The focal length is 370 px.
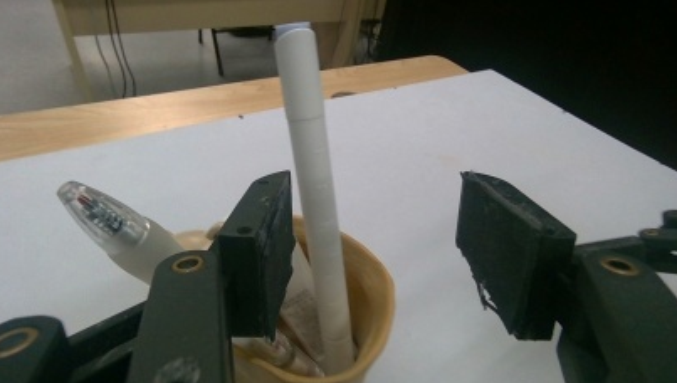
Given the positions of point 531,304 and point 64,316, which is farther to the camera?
point 64,316

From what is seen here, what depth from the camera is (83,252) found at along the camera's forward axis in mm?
219

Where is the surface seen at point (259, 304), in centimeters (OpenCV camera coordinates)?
(-1.7, 2.4, 7.8)

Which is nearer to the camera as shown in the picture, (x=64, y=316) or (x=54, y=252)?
(x=64, y=316)

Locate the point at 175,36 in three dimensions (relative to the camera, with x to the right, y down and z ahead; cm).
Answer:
(-91.7, -87.4, 204.9)

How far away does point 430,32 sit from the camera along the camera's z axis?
1311mm

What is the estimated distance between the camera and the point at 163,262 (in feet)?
0.234

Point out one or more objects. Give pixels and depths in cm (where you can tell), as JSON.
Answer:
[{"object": "white pen", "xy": [314, 185], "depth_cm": 10.4}, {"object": "clear-tipped pen", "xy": [110, 220]}, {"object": "tan cup", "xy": [365, 303], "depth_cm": 15.8}]

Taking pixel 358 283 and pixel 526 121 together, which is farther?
pixel 526 121

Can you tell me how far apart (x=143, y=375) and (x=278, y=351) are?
0.079m

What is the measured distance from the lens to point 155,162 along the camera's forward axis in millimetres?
287

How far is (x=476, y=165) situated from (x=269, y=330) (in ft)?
1.040

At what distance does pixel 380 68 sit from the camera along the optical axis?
0.537m

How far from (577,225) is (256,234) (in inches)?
12.72

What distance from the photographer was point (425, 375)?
0.196 meters

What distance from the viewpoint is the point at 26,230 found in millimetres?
224

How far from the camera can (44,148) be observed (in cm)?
30.8

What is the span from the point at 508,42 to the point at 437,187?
0.991m
